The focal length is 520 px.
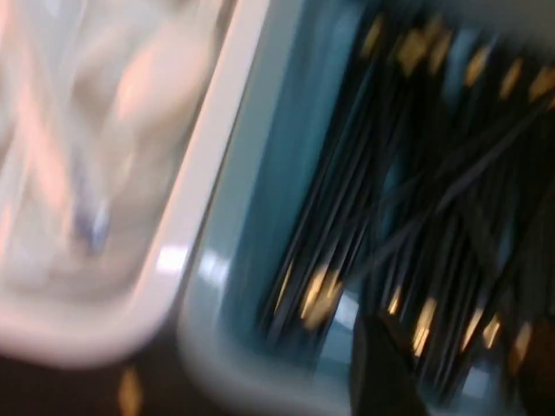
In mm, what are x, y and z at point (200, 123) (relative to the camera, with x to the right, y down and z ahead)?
(-29, -32, 196)

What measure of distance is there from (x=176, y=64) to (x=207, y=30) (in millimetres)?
24

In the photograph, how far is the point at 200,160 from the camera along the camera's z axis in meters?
0.19

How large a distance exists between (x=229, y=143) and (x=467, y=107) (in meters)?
0.16

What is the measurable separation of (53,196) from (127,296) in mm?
55

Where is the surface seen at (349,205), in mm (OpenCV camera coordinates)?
(37, -1, 268)

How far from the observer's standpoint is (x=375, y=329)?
0.340ft

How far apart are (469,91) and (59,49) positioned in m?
0.21

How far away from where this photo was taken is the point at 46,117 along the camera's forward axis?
21.3 centimetres

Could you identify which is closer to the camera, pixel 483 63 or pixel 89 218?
pixel 89 218

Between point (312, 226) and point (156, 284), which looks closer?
point (156, 284)

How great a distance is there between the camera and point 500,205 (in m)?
0.28

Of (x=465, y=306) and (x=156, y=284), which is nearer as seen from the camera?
(x=156, y=284)

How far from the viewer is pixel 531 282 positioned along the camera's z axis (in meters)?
0.28

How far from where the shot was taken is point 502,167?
289mm

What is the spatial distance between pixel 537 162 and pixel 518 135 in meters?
0.02

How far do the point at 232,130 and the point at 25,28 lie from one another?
0.10 meters

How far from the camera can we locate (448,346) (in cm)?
26.1

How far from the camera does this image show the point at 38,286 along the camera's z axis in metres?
0.18

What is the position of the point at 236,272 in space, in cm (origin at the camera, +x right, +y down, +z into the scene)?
(-1.5, 2.4, 19.2)

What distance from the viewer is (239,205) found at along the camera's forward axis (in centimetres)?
19.1
